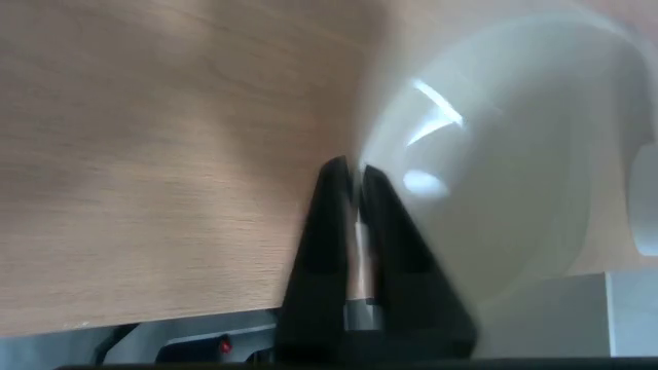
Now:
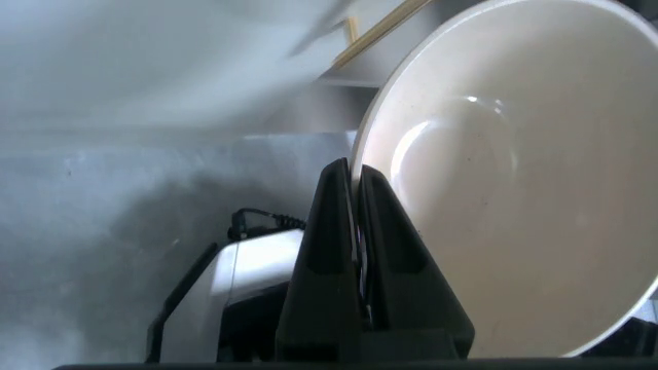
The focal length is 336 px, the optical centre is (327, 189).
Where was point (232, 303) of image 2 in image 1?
[168, 344]
